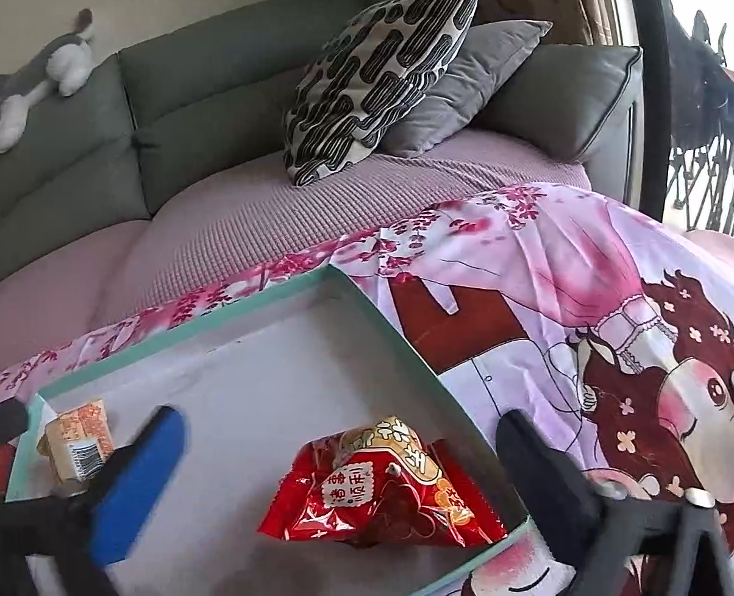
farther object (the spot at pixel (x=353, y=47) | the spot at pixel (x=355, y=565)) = The spot at pixel (x=353, y=47)
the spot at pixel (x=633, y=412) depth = 16 centimeters
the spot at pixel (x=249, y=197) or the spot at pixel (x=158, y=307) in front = The spot at pixel (x=158, y=307)
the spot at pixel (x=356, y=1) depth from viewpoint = 88 centimeters
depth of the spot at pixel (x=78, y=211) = 76 centimeters
